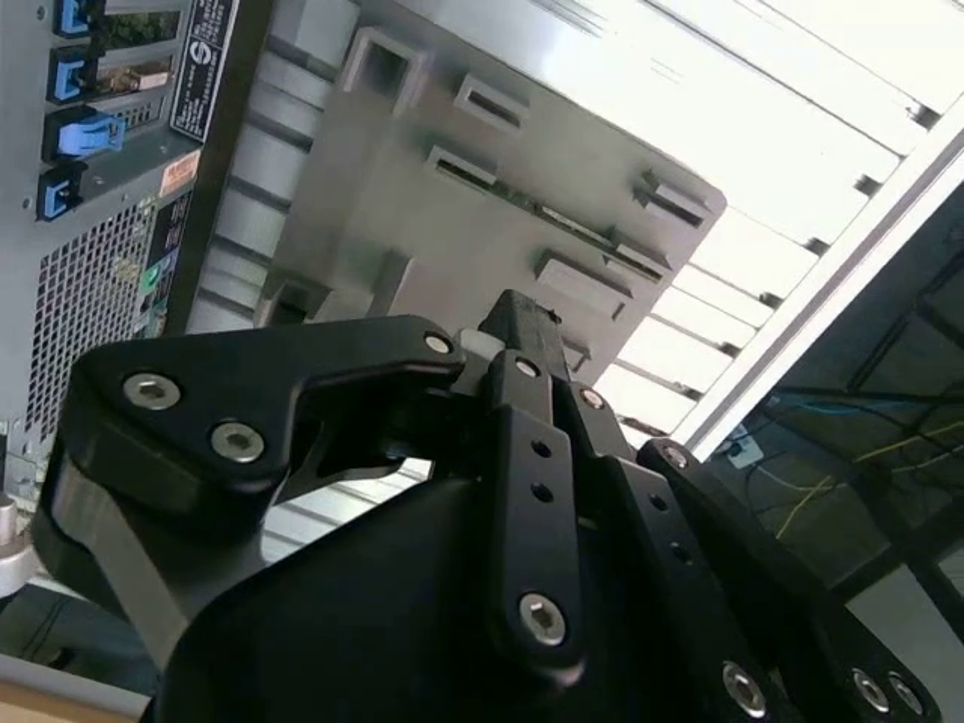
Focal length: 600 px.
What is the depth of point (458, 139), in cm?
31.4
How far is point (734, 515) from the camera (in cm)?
11.0
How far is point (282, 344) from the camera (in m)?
0.095
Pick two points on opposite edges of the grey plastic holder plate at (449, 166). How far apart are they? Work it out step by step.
Actual span: about 21.2 cm
Edge pixels: (318, 140), (639, 322)
Apparent span = sqrt((639 - 318)^2 + (322 - 140)^2) = 369 px
